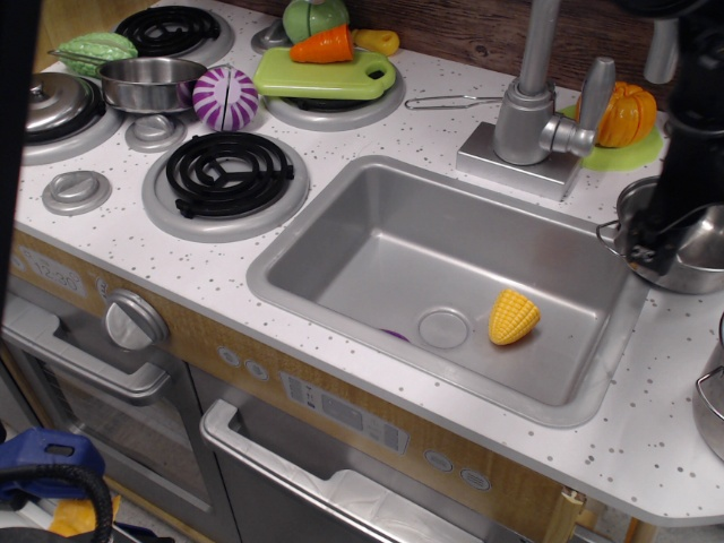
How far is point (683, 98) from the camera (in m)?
0.350
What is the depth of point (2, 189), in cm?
13.4
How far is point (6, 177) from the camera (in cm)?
13.3
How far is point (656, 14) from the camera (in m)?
0.243
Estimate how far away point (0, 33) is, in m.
0.118
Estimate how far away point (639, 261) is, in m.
0.430
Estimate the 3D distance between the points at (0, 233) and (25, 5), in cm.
4.6
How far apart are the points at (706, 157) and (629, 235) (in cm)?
6.2
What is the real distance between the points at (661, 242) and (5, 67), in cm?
35.7
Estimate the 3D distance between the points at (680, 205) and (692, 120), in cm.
4.9
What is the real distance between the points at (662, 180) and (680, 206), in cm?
2.1
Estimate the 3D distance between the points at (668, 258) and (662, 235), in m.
0.019
